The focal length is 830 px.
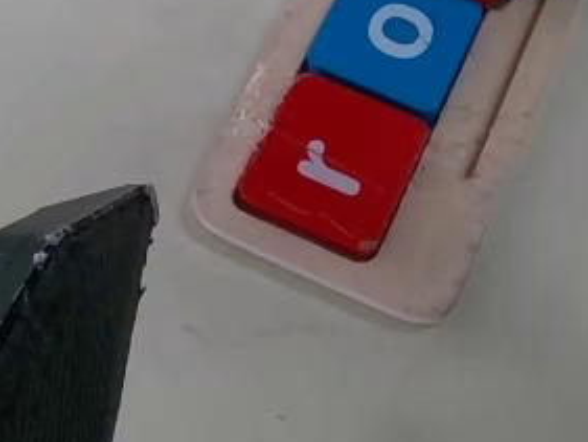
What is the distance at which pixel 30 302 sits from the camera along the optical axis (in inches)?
2.80

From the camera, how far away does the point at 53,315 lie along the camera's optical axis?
7.5 cm

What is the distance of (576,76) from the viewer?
18.2cm

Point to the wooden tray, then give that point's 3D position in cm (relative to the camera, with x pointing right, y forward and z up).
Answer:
[530, 101], at (5.2, 17.8, 2.6)

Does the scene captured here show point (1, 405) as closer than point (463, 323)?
Yes

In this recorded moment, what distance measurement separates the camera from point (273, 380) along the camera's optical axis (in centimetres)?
16.7

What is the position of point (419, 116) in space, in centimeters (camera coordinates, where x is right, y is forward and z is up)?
(2.7, 17.4, 2.2)

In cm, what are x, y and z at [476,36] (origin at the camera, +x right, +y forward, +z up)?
(4.1, 18.1, 4.1)

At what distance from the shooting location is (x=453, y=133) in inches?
6.90

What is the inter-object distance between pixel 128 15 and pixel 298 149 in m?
0.055

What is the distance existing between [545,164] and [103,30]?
10.4cm

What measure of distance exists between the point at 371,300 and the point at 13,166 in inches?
3.22

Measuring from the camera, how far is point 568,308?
0.167m

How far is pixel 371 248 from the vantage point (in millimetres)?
166

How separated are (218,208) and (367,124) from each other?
0.117ft

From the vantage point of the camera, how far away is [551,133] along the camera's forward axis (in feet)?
0.586
